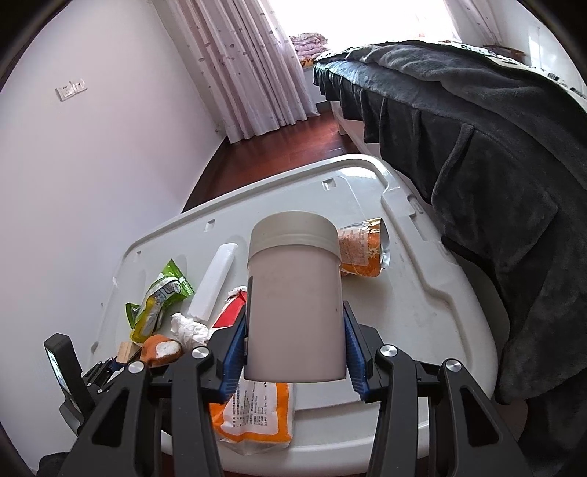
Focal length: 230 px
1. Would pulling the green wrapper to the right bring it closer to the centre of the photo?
yes
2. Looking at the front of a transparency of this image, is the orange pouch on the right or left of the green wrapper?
right
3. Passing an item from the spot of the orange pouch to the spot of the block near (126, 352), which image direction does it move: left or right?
left
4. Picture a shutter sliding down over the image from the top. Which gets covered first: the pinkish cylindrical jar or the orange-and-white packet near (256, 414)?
the pinkish cylindrical jar
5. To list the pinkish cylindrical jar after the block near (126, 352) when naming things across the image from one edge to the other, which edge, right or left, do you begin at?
left
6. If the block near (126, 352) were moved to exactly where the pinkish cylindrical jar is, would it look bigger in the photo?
yes
